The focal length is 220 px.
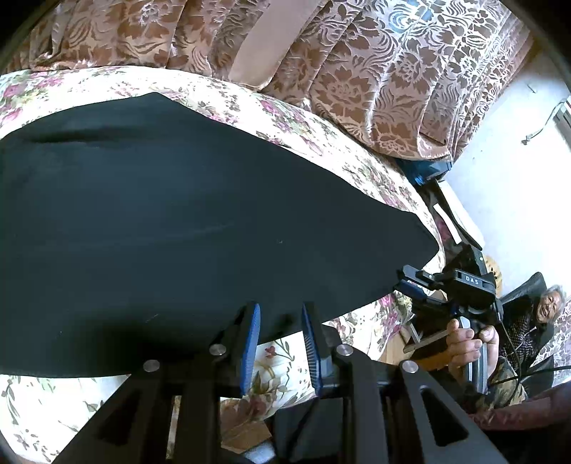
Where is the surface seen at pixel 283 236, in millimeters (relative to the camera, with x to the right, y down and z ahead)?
(2, -11, 196)

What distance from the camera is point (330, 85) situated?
0.523 metres

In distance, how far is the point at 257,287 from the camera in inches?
6.22

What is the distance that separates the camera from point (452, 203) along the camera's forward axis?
81.6 cm

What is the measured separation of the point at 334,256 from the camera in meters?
0.226

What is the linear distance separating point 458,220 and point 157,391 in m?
1.114

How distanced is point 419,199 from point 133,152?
885 mm

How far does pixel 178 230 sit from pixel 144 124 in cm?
11.8

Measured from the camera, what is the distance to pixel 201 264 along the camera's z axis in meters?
0.141

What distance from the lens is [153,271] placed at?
119 millimetres

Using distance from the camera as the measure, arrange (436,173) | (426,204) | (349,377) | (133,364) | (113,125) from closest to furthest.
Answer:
(349,377) < (133,364) < (113,125) < (426,204) < (436,173)

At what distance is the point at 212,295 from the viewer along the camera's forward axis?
13.6 centimetres

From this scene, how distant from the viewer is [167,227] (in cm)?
13.6

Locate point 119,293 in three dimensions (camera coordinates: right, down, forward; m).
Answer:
(-0.094, 0.026, 0.100)

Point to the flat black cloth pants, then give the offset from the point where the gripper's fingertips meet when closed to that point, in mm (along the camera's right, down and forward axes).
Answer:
[178,214], offset (-74, -59, 15)

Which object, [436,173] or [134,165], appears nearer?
[134,165]

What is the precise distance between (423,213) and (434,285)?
0.576 m

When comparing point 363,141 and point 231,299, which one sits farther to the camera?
point 363,141
